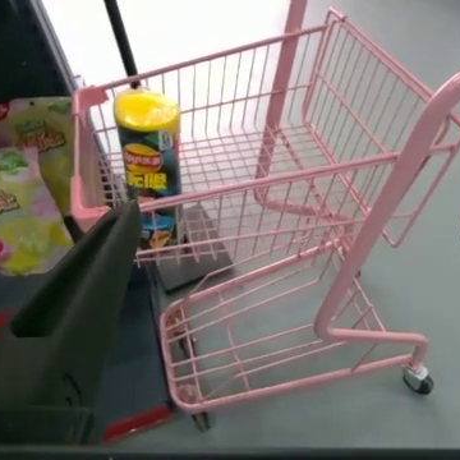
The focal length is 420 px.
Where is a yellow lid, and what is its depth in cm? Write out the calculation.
Pixel: (146, 113)
Opposite edges: (114, 110), (179, 110)
Span in the image = 179 − 114 = 65 px
Physical span ≈ 6.6 cm
Depth = focal length × physical span ÷ span in the image = 420 × 6.6 ÷ 65 = 42.6 cm
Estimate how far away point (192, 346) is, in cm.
111.0
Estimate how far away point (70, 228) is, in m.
0.755
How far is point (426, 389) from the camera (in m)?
1.043
